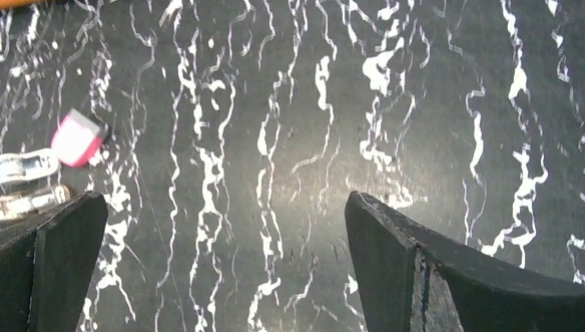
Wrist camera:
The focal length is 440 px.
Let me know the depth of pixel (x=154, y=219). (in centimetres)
43.1
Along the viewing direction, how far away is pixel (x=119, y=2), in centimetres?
47.0
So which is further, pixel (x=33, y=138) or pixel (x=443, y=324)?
pixel (x=33, y=138)
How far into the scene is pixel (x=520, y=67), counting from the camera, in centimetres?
42.0
